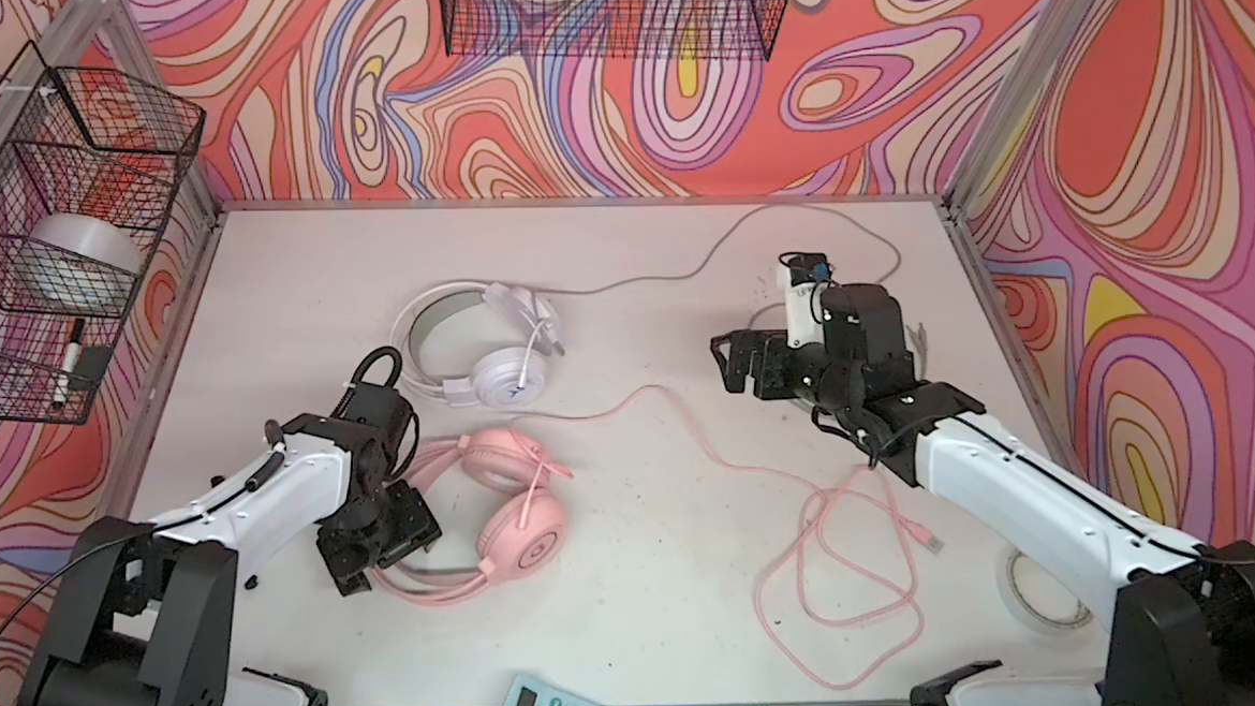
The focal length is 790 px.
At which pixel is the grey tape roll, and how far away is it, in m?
(96, 265), 0.715 m
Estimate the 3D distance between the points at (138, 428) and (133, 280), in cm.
39.1
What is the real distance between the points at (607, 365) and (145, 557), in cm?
66.3
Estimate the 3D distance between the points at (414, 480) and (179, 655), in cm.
46.9
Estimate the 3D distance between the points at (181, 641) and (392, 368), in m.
0.433
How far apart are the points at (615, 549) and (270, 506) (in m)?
0.465
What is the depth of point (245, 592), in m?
0.846
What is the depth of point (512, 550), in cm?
80.0
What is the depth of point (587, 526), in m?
0.913
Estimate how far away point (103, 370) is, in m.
0.730
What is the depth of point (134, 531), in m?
0.460
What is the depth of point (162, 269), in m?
1.146
